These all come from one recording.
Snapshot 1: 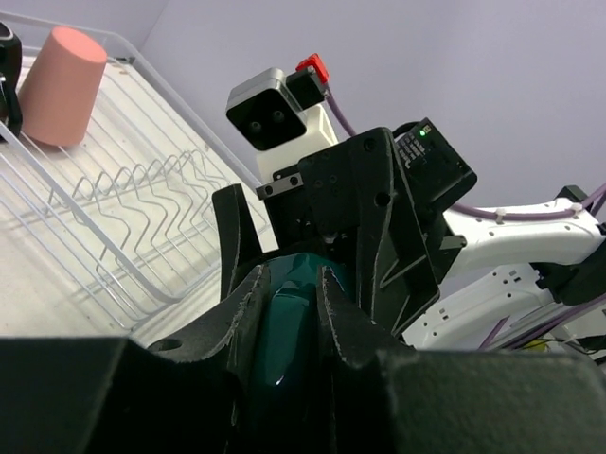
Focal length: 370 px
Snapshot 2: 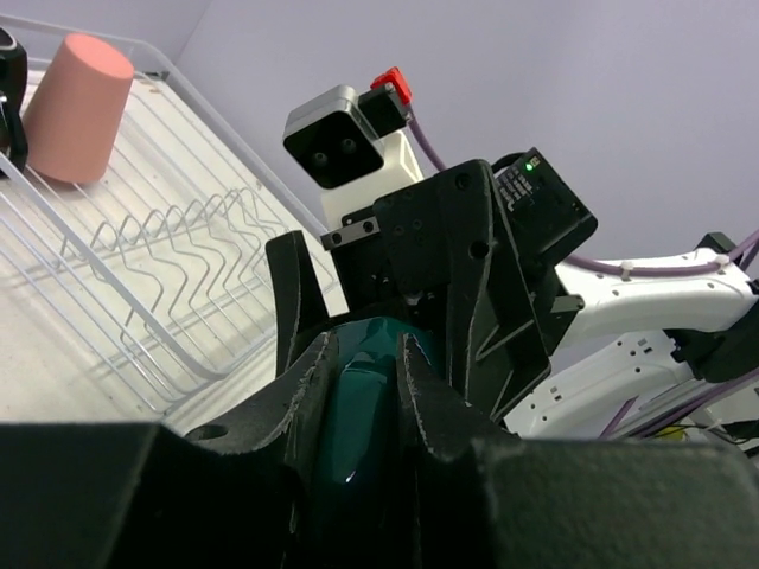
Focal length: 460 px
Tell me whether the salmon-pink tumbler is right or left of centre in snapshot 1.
left
